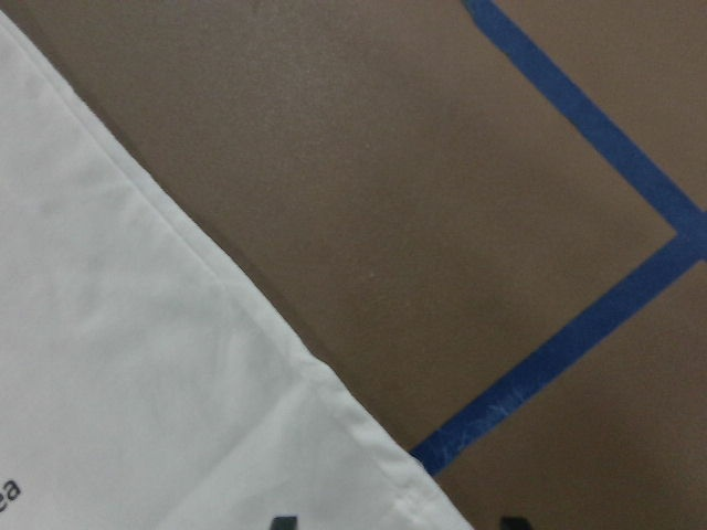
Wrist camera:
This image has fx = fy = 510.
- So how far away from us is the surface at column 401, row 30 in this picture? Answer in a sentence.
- The z-distance from the camera to the surface at column 401, row 30 is 0.182 meters.
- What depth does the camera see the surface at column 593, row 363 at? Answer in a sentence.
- In camera coordinates, the surface at column 593, row 363 has a depth of 0.156 meters.
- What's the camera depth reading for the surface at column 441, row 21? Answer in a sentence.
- The surface at column 441, row 21 is at a depth of 0.181 meters.
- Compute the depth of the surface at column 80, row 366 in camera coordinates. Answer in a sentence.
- Along the camera's viewing axis, the surface at column 80, row 366 is 0.179 meters out.
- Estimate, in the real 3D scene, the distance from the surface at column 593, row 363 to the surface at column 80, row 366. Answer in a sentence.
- The direct distance between the surface at column 593, row 363 and the surface at column 80, row 366 works out to 0.171 meters.
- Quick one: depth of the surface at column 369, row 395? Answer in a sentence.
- The range from the camera to the surface at column 369, row 395 is 0.164 meters.
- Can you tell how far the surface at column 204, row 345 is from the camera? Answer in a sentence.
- Along the camera's viewing axis, the surface at column 204, row 345 is 0.174 meters out.
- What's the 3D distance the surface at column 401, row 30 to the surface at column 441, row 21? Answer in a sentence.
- The surface at column 401, row 30 and the surface at column 441, row 21 are 0.014 meters apart.
